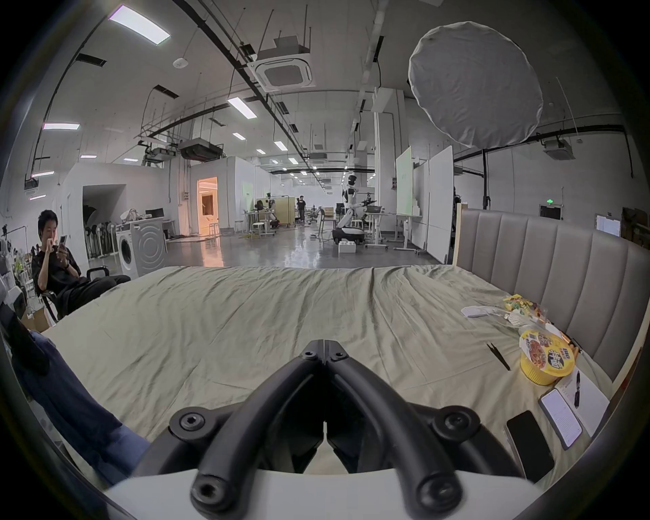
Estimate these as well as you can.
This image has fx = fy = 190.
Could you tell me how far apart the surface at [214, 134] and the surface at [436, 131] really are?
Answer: It's about 8.55 m.
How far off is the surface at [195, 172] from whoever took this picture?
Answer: The surface at [195, 172] sits about 6.03 m away.
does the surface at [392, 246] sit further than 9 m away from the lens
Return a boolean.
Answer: False
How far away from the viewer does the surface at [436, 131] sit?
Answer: 5.56 m, roughly.
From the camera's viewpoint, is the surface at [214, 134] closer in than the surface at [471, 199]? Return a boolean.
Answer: True
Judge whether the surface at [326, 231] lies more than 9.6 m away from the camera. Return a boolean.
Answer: False
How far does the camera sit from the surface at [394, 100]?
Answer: It's about 4.67 m away.
